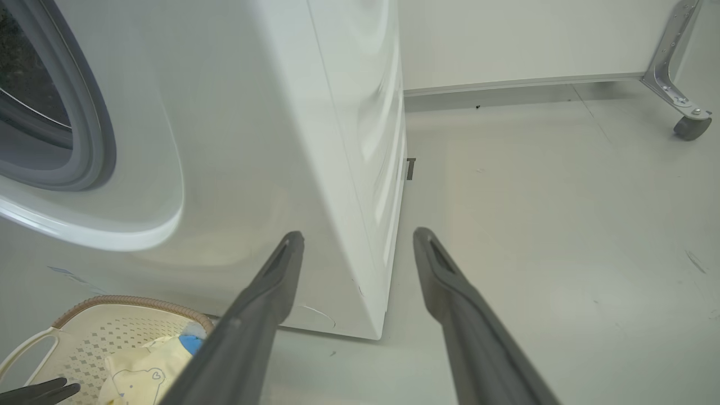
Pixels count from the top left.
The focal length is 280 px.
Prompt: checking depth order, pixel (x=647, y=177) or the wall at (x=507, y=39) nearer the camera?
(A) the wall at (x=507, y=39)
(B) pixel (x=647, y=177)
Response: (B)

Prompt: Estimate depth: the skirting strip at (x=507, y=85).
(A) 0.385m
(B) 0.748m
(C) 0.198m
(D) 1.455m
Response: (B)

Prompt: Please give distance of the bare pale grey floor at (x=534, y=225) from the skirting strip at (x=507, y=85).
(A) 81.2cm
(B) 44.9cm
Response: (B)

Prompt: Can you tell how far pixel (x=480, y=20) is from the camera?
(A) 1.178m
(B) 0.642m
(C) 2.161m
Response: (B)

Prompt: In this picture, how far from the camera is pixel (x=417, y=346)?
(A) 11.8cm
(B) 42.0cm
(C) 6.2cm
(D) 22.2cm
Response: (B)

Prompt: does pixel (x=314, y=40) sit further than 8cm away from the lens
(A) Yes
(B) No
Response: (A)

